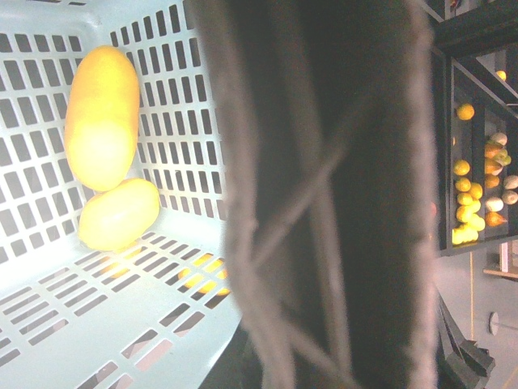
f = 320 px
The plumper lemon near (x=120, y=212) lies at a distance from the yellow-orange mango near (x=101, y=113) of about 9 centimetres.
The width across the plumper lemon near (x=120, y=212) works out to 5 centimetres.
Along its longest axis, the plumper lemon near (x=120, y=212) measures 8 centimetres.
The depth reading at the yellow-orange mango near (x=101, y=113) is 25 centimetres.
